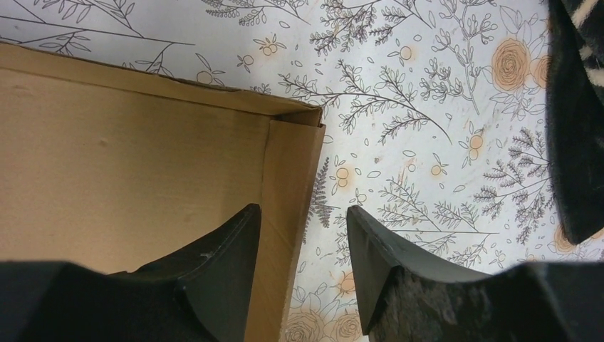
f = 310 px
(1) Which way is the paper box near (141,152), left or right of the gripper jaws?
Solution: left
(2) If the hand keeps moving straight where it points, how far until the fingertips are level with the paper box (millimeters)? Leave out the unit.
Solution: 38
